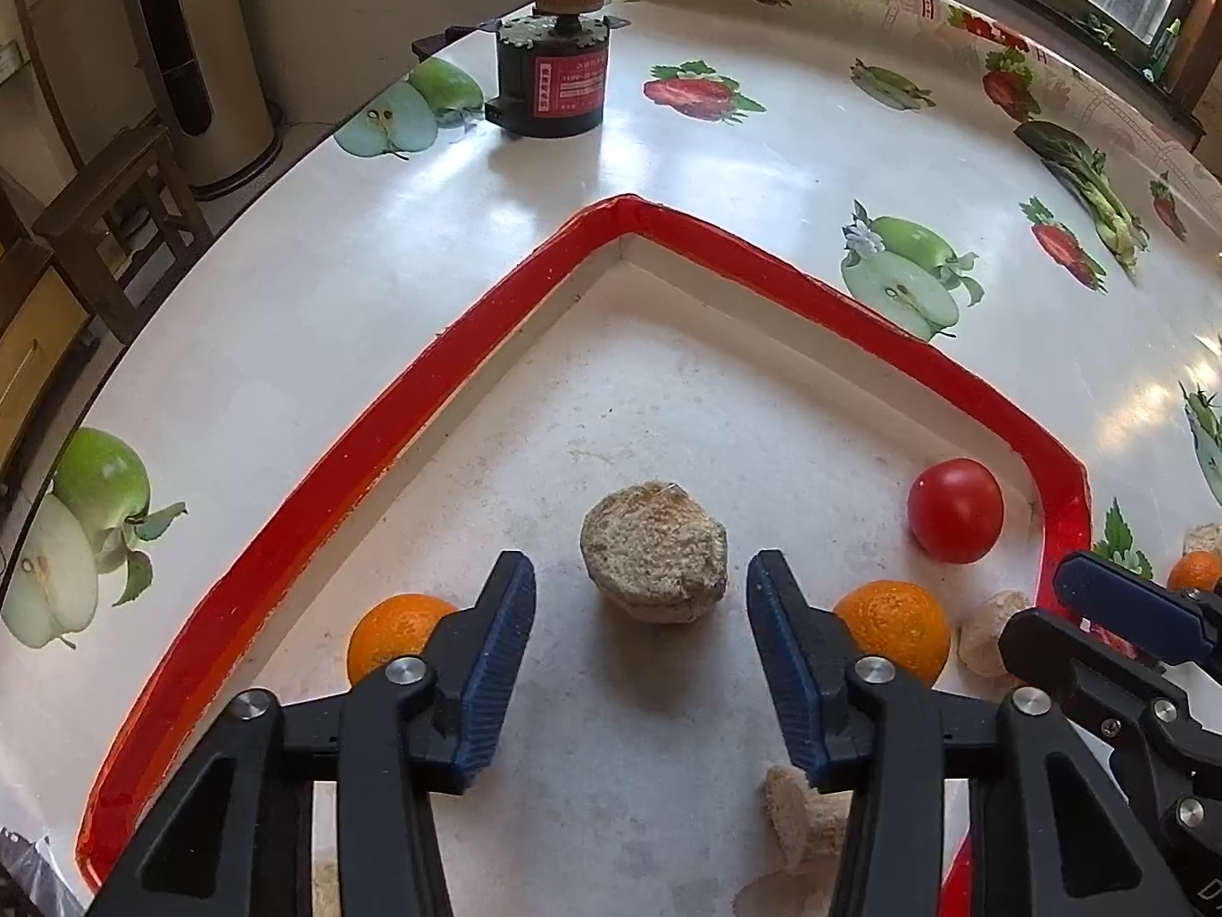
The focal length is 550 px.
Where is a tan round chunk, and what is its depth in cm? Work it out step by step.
Pixel: (654, 552)
Edge pixels: (600, 502), (711, 604)
Apparent size = sqrt((711 - 600)**2 + (604 - 502)**2) = 151 px
Actual size ~ 3.6 cm
Depth = focal length * actual size / apparent size = 550 * 3.6 / 151 = 13.1 cm
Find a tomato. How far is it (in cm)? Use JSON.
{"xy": [957, 504], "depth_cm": 14.0}
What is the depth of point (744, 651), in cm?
13.8
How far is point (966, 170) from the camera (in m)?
0.303
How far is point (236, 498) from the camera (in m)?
0.144
